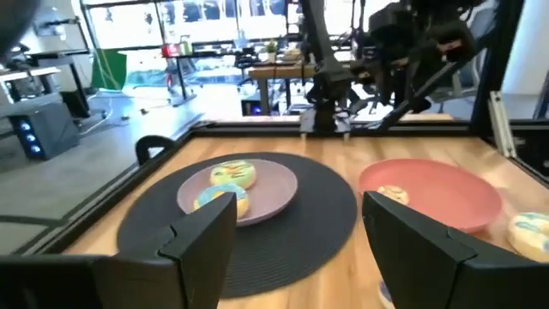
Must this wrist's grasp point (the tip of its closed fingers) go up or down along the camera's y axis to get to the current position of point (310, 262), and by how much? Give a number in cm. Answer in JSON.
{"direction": "down", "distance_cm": 11.1}

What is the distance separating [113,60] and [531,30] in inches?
231.28

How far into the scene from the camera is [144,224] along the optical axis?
1.410 ft

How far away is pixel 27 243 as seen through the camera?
1805mm

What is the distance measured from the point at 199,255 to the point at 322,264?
30.3 cm

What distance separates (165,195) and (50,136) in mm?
3657

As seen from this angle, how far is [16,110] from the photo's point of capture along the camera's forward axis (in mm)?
3108

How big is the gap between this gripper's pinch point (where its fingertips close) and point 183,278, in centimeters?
5.8

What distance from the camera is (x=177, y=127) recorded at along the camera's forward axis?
391.3 cm

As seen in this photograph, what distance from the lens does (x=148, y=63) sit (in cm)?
465.0

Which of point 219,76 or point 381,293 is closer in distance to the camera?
point 381,293

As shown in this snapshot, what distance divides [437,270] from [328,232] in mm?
339

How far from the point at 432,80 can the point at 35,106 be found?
162.31 inches

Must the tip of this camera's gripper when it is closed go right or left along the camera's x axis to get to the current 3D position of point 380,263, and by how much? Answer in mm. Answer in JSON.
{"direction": "right", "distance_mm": 24}

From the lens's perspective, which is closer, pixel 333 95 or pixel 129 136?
pixel 333 95

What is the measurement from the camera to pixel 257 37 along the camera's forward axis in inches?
160.00

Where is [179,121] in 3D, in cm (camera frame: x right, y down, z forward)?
(-143.7, -54.7, 413.5)

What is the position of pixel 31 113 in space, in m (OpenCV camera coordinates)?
(-2.708, -0.492, 3.041)

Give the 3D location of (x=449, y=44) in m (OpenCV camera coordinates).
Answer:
(0.268, -0.177, 0.427)

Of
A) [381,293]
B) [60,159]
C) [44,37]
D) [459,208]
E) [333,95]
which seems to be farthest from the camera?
[44,37]

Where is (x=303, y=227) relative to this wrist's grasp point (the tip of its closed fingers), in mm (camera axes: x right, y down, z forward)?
(29, 82, 298)

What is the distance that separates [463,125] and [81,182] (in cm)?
299.9

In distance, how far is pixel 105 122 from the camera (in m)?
4.33

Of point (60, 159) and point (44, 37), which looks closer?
point (60, 159)

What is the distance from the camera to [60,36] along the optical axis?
404.2cm

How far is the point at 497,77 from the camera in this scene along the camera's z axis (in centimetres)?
60.8

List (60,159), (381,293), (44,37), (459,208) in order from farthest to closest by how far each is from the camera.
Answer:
(44,37), (60,159), (459,208), (381,293)
